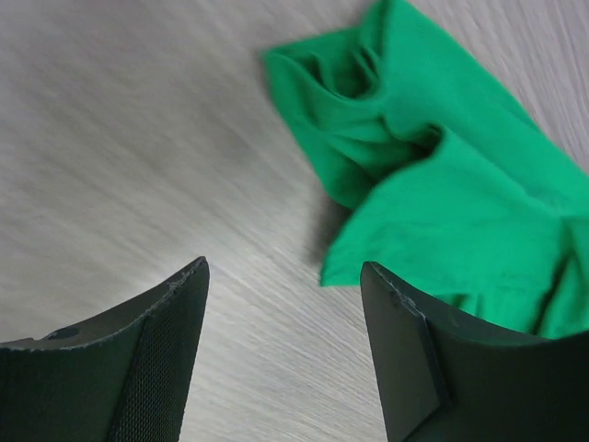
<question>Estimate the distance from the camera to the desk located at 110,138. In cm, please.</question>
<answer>Its depth is about 16.9 centimetres.</answer>
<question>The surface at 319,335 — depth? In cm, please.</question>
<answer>26.2 centimetres or so.</answer>
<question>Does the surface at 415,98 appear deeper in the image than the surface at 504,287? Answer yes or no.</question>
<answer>No</answer>
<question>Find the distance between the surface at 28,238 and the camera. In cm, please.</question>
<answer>About 16.9 centimetres.</answer>
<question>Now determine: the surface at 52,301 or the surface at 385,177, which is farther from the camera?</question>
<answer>It's the surface at 385,177.</answer>
